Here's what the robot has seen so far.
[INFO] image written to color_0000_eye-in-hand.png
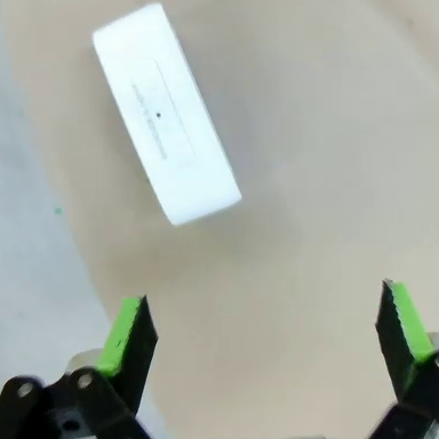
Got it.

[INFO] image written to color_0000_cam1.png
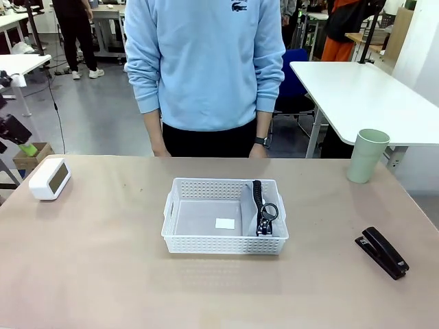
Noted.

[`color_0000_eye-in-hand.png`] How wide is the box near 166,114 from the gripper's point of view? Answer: About 4.9 centimeters.
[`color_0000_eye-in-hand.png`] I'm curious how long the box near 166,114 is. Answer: About 13.4 centimeters.
